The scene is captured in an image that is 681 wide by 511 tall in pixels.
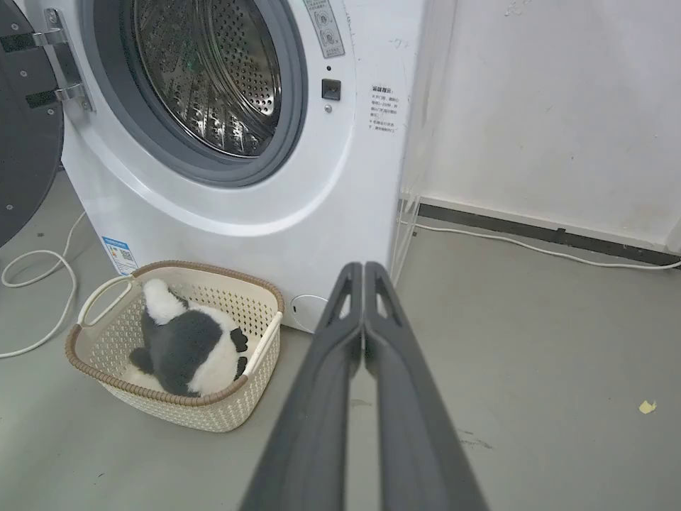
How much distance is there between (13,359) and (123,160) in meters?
0.45

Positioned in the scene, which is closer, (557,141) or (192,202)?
(192,202)

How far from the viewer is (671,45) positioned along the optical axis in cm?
62.1

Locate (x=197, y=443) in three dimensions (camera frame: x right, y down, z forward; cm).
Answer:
(-22.6, 29.7, 55.3)

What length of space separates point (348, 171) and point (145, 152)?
13.93 inches

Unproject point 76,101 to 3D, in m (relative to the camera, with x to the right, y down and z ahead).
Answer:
(-0.407, -0.237, 0.532)

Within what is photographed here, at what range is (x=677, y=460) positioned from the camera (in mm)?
522

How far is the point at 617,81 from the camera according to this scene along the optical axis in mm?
687

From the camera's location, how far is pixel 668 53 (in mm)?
630

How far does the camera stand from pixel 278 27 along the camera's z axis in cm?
37.2

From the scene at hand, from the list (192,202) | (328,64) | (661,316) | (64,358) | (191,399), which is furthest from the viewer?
(661,316)

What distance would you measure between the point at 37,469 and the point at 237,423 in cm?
30.6

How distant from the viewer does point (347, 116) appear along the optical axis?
1.337 feet

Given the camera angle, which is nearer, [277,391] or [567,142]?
[277,391]

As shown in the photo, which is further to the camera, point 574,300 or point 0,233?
point 574,300

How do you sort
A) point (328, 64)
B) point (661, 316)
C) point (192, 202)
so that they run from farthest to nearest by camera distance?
1. point (661, 316)
2. point (192, 202)
3. point (328, 64)

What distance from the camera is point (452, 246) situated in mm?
942

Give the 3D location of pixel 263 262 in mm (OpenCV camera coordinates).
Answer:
(-130, 11, 591)

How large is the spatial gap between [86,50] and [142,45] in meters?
0.08

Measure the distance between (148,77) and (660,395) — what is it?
41.84 inches

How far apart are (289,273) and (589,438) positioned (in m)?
0.58

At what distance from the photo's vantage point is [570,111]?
2.452ft

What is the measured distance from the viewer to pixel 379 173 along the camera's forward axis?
41.8cm
